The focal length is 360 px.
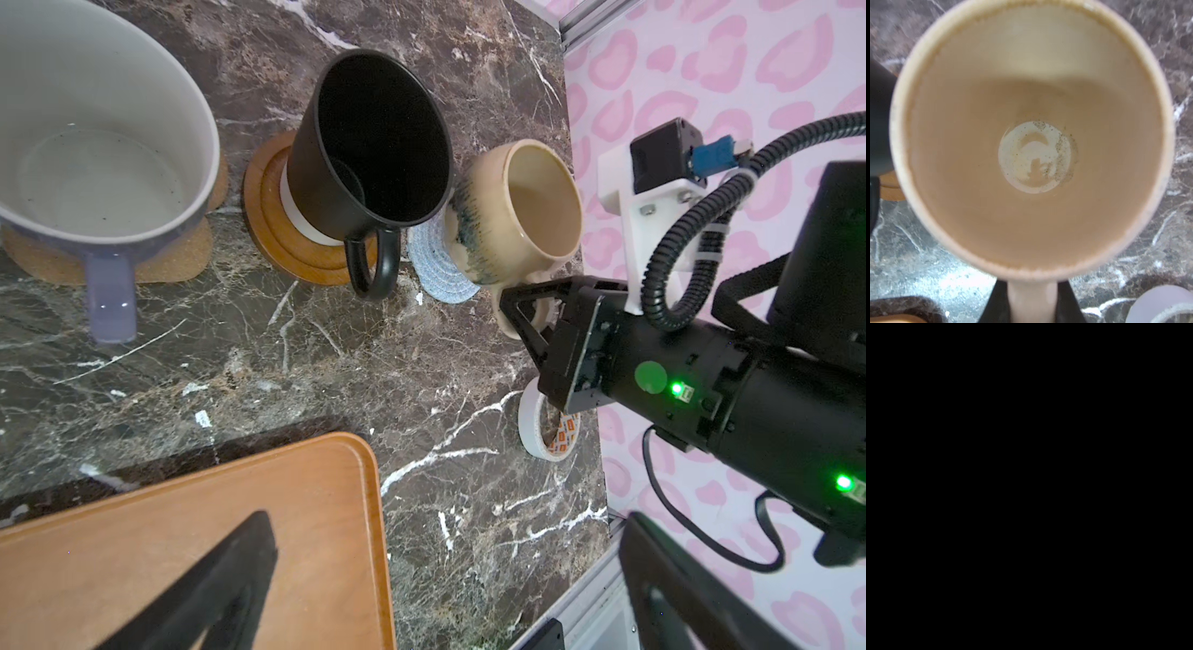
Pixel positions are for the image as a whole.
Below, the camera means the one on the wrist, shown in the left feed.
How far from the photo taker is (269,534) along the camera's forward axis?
94mm

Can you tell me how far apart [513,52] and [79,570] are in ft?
1.91

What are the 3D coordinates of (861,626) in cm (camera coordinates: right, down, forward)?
(47.9, 31.4, 39.1)

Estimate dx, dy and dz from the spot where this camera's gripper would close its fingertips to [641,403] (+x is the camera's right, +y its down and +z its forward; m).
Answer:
(0.105, -0.013, 0.089)

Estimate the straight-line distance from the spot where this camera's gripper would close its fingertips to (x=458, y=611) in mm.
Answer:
333

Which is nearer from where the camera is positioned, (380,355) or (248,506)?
(248,506)

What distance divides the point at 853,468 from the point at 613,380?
8.9 centimetres

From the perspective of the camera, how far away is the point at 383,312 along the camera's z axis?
1.048ft

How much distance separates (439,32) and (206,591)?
17.88 inches

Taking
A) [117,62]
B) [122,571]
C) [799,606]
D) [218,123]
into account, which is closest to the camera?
[117,62]

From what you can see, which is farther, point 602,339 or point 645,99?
point 645,99

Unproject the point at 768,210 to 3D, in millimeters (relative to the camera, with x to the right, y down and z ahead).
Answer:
(395, -125, 414)

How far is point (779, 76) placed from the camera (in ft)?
1.29

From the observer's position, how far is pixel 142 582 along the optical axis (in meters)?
0.21

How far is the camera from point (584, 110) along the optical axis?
22.42 inches

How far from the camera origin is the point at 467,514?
366mm

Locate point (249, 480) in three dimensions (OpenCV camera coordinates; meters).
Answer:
(-0.122, 0.098, 0.249)

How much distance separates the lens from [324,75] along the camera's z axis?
0.18 metres

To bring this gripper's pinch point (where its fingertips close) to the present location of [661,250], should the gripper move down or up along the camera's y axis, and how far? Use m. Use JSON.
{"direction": "up", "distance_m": 0.081}

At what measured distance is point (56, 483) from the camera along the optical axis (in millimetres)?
199

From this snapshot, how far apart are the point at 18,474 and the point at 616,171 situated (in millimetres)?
348

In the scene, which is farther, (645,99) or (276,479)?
(645,99)

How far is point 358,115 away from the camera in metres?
0.24

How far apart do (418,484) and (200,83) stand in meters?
0.33

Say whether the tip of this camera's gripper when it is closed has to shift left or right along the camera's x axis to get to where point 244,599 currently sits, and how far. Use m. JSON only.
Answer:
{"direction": "left", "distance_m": 0.044}

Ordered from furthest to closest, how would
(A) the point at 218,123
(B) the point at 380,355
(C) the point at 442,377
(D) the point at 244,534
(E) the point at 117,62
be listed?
(C) the point at 442,377 > (B) the point at 380,355 > (A) the point at 218,123 > (E) the point at 117,62 > (D) the point at 244,534

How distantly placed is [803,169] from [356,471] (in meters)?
0.55
